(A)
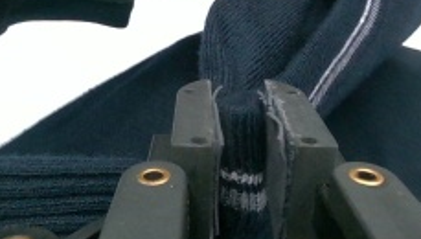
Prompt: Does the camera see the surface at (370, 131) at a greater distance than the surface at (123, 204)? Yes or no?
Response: Yes.

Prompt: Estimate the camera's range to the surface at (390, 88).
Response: Around 27.7 centimetres.

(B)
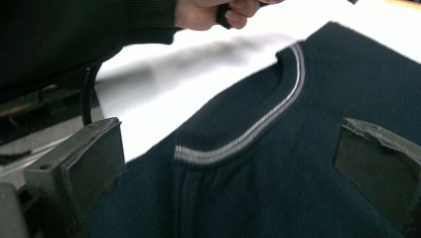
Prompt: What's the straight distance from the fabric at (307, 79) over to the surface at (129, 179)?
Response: I'd say 19.4 centimetres.

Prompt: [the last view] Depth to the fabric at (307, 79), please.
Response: It's 22.5 centimetres away.

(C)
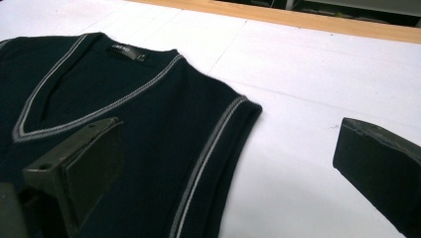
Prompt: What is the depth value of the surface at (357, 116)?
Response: Its depth is about 20.6 centimetres.

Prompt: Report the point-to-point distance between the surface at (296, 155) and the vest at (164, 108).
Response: It's about 13.0 centimetres.

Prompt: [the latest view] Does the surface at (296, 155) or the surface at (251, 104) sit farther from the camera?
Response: The farther one is the surface at (251, 104).

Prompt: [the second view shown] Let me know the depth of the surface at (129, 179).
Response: 15.8 centimetres, roughly.

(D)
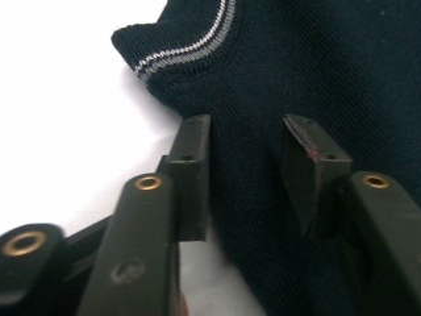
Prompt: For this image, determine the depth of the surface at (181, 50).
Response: Close to 12.2 centimetres.

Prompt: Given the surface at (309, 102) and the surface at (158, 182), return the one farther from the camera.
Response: I'd go with the surface at (309, 102).

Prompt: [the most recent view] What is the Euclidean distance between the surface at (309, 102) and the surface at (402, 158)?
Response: 4.9 centimetres or so.

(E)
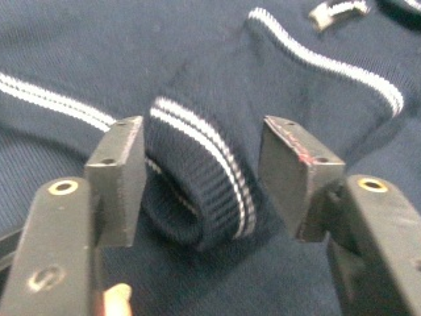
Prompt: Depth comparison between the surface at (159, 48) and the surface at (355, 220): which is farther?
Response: The surface at (159, 48).

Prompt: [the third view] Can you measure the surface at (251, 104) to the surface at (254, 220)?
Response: Around 10.6 centimetres.

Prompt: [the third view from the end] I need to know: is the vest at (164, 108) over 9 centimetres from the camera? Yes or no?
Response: Yes.

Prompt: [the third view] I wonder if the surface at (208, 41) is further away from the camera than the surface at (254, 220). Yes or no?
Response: Yes.

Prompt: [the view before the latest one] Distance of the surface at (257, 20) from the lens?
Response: I'd say 13.7 centimetres.

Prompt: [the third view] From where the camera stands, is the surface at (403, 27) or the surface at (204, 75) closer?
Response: The surface at (204, 75) is closer to the camera.

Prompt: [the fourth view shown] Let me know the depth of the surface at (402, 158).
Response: That's 12.3 centimetres.

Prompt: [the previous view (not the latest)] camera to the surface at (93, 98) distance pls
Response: Its depth is about 12.8 centimetres.

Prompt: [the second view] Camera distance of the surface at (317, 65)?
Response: 23.7 centimetres, roughly.

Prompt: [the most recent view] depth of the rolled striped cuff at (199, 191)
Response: It's roughly 9.6 centimetres from the lens.

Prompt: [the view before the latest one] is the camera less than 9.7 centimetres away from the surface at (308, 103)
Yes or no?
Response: No.

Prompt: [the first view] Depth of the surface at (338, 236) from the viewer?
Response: The camera is 7.3 centimetres from the surface at (338, 236).

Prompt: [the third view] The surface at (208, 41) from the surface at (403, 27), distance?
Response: About 31.0 centimetres, straight-line.

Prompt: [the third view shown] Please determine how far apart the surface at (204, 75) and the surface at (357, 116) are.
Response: Close to 16.2 centimetres.

